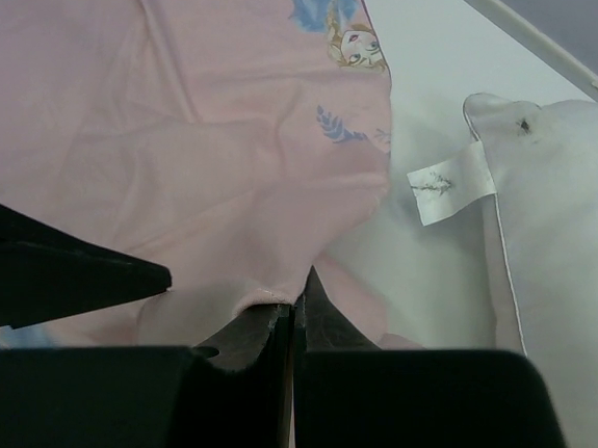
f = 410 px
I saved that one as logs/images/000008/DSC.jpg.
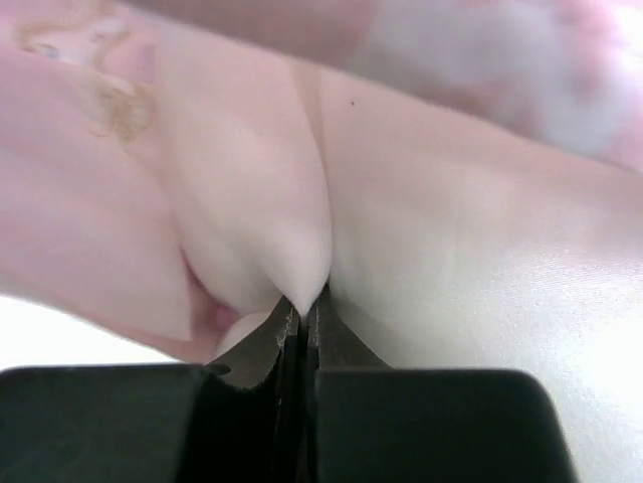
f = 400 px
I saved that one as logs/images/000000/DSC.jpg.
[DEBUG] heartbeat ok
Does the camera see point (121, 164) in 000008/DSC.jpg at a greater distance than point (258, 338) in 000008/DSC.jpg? yes
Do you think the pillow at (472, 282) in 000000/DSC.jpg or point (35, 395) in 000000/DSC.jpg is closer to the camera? point (35, 395) in 000000/DSC.jpg
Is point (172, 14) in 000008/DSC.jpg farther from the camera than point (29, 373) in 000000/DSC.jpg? yes
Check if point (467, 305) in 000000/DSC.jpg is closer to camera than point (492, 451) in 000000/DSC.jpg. no
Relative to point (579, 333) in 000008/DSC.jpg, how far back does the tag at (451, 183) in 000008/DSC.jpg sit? about 10.9 cm
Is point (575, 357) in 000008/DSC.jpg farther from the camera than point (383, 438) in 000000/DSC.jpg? yes
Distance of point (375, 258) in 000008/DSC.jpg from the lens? about 37.5 cm
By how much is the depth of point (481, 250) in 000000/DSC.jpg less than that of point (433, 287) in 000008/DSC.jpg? 22.9 cm
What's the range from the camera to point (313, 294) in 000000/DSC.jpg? about 13.3 cm
